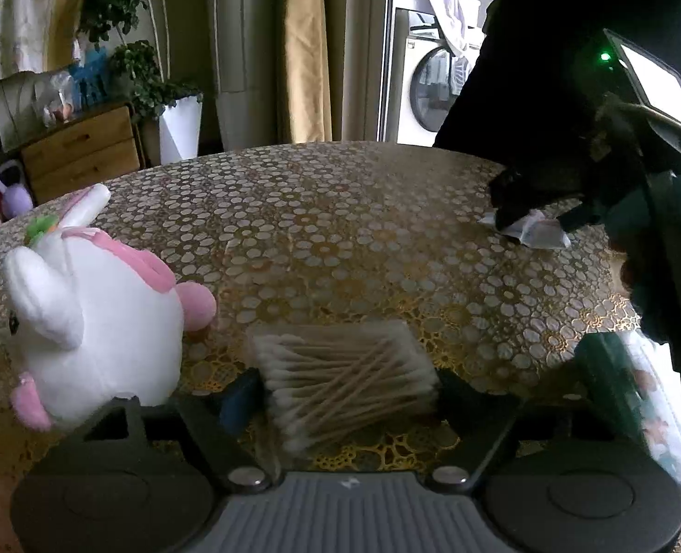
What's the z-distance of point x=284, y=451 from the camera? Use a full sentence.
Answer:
Looking through the camera, point x=284, y=451 is about 12.7 centimeters away.
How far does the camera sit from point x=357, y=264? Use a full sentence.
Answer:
Point x=357, y=264 sits 24.0 centimeters from the camera.
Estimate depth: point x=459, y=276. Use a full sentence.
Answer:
The distance from the camera to point x=459, y=276 is 23.3 centimeters.
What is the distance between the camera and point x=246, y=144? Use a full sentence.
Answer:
From the lens, point x=246, y=144 is about 147.1 centimeters away.
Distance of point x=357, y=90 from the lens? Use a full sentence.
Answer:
From the viewpoint of this photo, point x=357, y=90 is 130.0 centimeters away.
